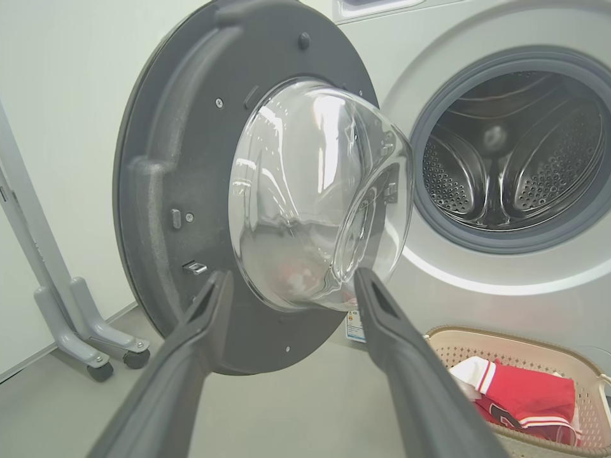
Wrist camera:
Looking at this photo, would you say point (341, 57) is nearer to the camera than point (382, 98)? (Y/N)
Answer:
Y
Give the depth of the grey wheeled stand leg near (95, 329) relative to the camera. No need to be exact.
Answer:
65 cm
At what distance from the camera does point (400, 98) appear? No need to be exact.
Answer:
57 cm
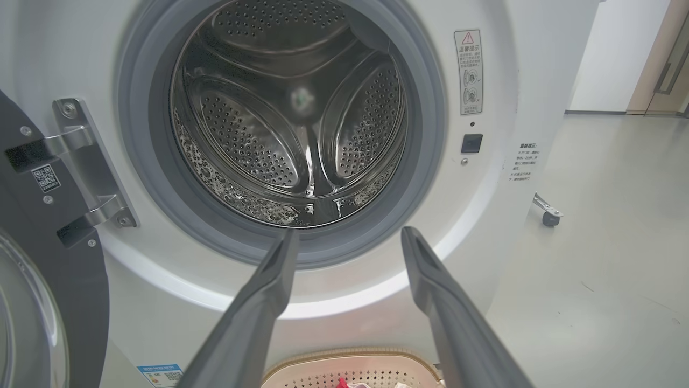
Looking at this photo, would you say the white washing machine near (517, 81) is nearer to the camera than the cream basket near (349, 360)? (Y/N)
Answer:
Y
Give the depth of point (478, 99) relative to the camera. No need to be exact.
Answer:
27 cm
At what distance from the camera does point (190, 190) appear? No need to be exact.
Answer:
32 cm
